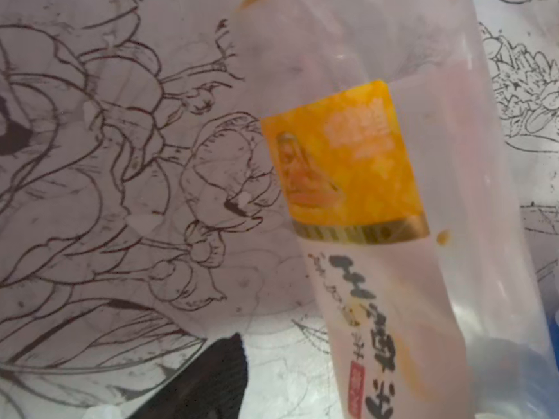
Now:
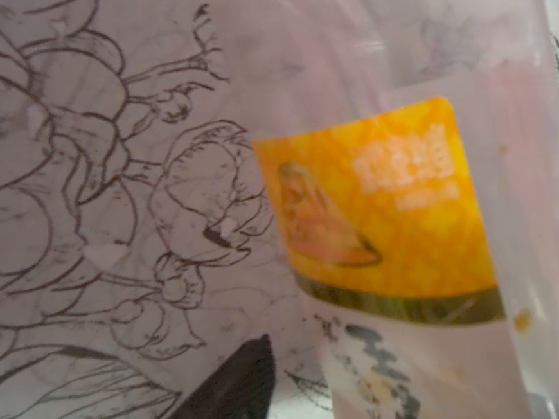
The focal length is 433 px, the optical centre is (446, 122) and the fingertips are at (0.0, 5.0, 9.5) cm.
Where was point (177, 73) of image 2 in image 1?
[202, 74]
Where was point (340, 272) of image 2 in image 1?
[321, 213]
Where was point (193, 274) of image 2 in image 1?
[216, 238]
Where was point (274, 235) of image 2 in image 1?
[280, 204]
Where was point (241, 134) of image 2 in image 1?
[254, 123]
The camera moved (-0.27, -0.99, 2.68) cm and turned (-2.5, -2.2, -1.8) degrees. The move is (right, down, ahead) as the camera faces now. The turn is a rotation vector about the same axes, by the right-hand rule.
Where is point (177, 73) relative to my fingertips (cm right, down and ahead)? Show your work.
In image 1: (202, 74)
Lens distortion: small
Corrected for the turn = (202, 74) rotated by (2.5, 2.2, 1.8) degrees = (224, 49)
Shift in x = 224 - 177 = 47 px
Pixels from centre = 224 - 446 = -222 px
Depth = (focal length * move right - pixels from centre * move ahead) / shift = (433 * (-0.27) - (-222) * 2.68) / 47 = (-116.91 - (-594.96)) / 47 = 478.05 / 47 = 10.2 cm
Right of the camera = (x - centre x) * depth / focal length = (177 - 446) * 10.2 / 433 = -6.3 cm
Down from the camera = (y - centre y) * depth / focal length = (73 - 122) * 10.2 / 433 = -1.2 cm
Offset = (right, down, depth) - fingertips = (-6.3, -1.2, 10.2) - (0.0, 5.0, 9.5) = (-6.3, -6.2, 0.7) cm
Between the fingers? no
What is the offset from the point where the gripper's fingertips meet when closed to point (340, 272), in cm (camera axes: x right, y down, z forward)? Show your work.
In image 1: (321, 213)
Lens distortion: small
Corrected for the turn = (321, 213) rotated by (2.5, 2.2, 1.8) degrees = (337, 189)
Shift in y = 189 - 272 = -83 px
Pixels from centre = 189 - 122 = 67 px
Depth = (focal length * move down - pixels from centre * move ahead) / shift = (433 * (-0.99) - 67 * 2.68) / (-83) = (-428.67 - 179.56) / (-83) = -608.23 / (-83) = 7.3 cm
Right of the camera = (x - centre x) * depth / focal length = (340 - 446) * 7.3 / 433 = -1.8 cm
Down from the camera = (y - centre y) * depth / focal length = (272 - 122) * 7.3 / 433 = 2.5 cm
Offset = (right, down, depth) - fingertips = (-1.8, 2.5, 7.3) - (0.0, 5.0, 9.5) = (-1.8, -2.5, -2.2) cm
Between the fingers? no
